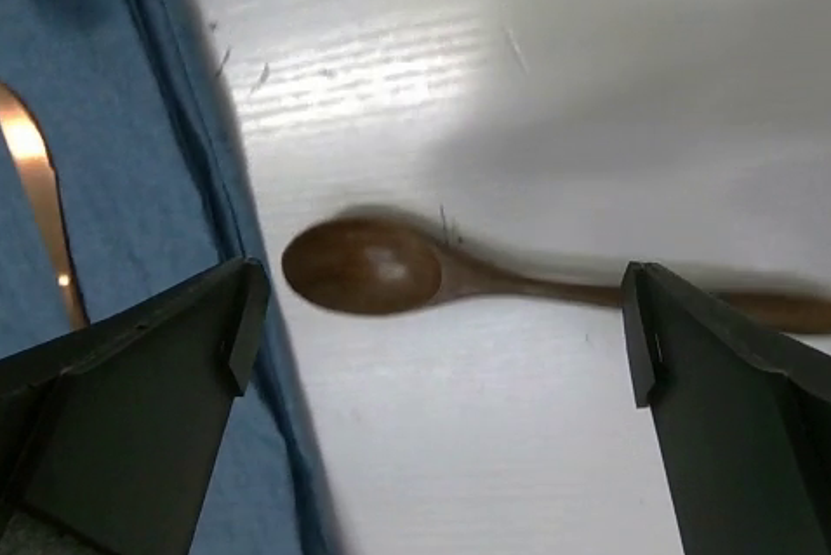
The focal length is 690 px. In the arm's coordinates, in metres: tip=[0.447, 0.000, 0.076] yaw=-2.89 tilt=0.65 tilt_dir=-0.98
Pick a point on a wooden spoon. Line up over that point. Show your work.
Wooden spoon: at (470, 274)
Where the gripper would land: (497, 206)
Gap right in the picture: about -0.006 m
Gap up in the picture: about -0.020 m
Picture right, in the arm's axes = (cos(yaw), sin(yaw)) = (cos(-2.89), sin(-2.89)) = (-0.969, -0.249)
Picture up, in the arm's axes = (-sin(yaw), cos(yaw)) = (0.249, -0.969)
Move = gap right * picture right + gap up * picture up = -0.006 * (-0.969, -0.249) + (-0.020) * (0.249, -0.969) = (0.001, 0.021) m
Goal = tip + move = (0.447, 0.000) + (0.001, 0.021) = (0.448, 0.021) m
Length of the move = sqrt(0.001^2 + 0.021^2) = 0.021 m
Already lined up (within 0.02 m)? 0.021 >= 0.02, so no
